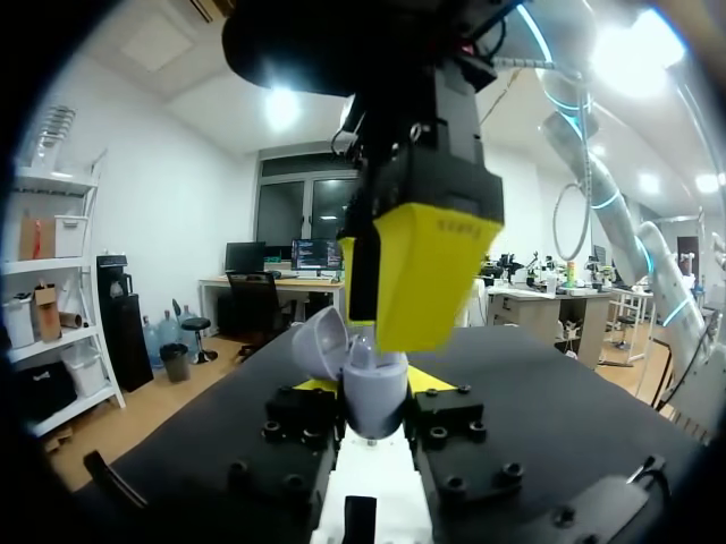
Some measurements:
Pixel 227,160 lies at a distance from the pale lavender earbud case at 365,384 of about 11.6 feet.
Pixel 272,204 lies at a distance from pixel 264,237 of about 1.6 feet.
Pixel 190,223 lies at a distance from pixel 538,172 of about 14.7 feet.
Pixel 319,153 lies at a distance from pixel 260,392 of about 10.9 feet.
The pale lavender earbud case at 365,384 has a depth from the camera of 0.2 feet.
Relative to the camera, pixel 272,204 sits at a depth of 10.2 feet.
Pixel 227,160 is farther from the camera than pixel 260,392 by 7.3 feet.
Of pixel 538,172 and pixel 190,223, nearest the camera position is pixel 190,223.
